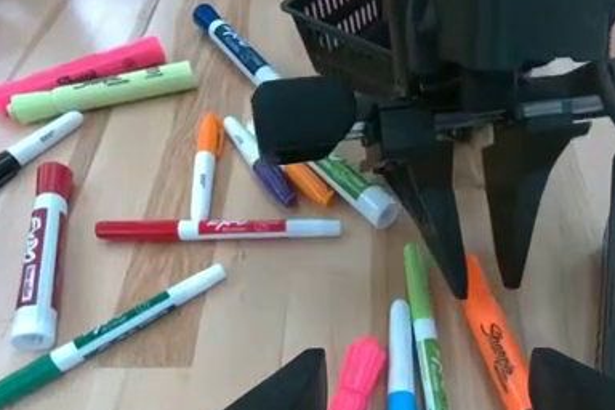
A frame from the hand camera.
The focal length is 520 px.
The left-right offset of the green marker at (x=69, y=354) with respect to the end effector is 6.2 inches left.
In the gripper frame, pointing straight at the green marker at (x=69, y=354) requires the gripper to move down.
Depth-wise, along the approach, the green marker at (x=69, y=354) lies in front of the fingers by 4.8 inches.
